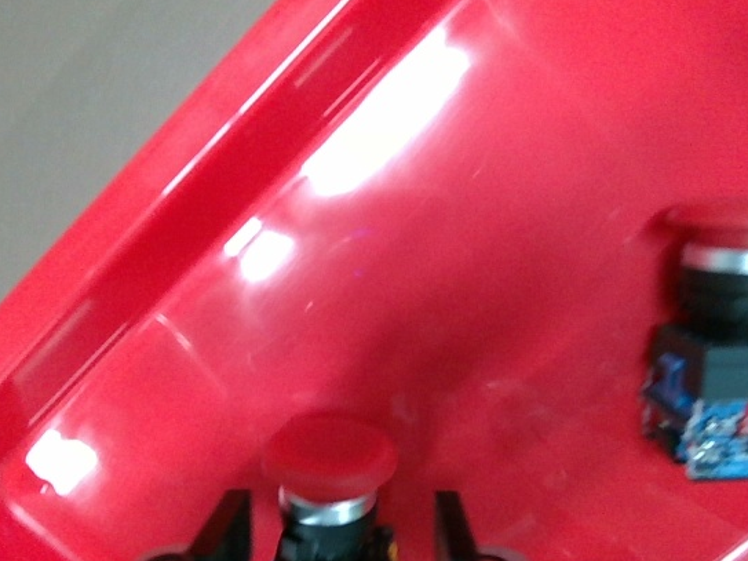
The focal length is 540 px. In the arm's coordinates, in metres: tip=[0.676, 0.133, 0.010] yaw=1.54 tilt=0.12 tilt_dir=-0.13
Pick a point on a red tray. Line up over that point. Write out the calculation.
Red tray: pixel (481, 254)
Going straight down, the gripper lands at: (341, 516)
Gap right in the picture ≈ 0.045 m
Gap up in the picture ≈ 0.078 m
Picture right, in the arm's axes = (cos(yaw), sin(yaw)) = (cos(1.54), sin(1.54)) = (0.031, 1.000)
Picture up, in the arm's axes = (-sin(yaw), cos(yaw)) = (-1.000, 0.031)
Move = gap right × picture right + gap up × picture up = 0.045 × (0.031, 1.000) + 0.078 × (-1.000, 0.031) = (-0.077, 0.047) m
Goal = tip + move = (0.676, 0.133) + (-0.077, 0.047) = (0.599, 0.180) m
Distance to move = √((-0.077)² + 0.047²) = 0.090 m
Lined up already (within 0.02 m)? 0.090 ≥ 0.02, so no
